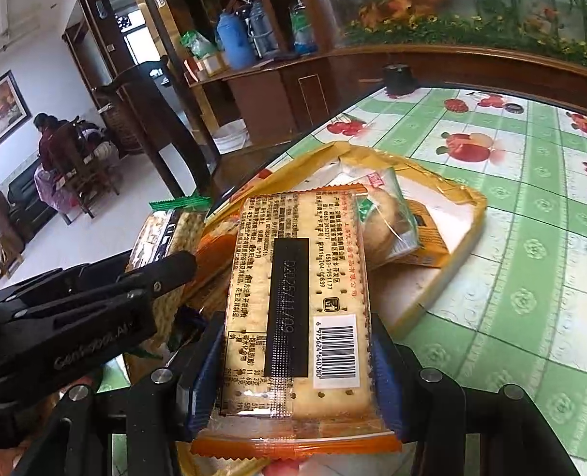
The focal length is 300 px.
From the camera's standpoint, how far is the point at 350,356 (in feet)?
0.310

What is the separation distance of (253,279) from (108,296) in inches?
2.57

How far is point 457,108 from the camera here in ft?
1.309

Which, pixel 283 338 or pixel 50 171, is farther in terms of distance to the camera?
pixel 50 171

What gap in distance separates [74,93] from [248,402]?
507.5 cm

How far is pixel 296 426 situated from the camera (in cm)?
8.2

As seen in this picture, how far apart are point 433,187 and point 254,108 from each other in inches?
58.97

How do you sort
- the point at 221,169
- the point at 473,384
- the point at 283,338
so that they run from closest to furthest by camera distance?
1. the point at 283,338
2. the point at 473,384
3. the point at 221,169

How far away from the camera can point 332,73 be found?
127.7 cm

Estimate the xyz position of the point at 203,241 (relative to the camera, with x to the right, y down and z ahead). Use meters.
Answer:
(-0.076, 0.003, 0.242)

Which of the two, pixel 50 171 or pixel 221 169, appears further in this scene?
pixel 50 171

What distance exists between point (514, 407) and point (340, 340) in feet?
0.207

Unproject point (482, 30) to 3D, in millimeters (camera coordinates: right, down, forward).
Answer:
(728, -804, 762)

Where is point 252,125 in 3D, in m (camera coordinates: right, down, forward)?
(-0.240, -0.657, 1.646)

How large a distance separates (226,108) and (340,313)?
2.149 m

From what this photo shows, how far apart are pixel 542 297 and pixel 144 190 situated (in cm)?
290.0

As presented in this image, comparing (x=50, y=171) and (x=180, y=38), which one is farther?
(x=50, y=171)

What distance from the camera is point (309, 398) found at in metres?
0.087

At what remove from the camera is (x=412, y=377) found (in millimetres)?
72

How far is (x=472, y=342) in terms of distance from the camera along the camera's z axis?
0.533 feet

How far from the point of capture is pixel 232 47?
4.499 feet

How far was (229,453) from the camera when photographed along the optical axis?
76 millimetres

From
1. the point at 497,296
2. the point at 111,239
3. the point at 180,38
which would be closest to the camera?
the point at 497,296
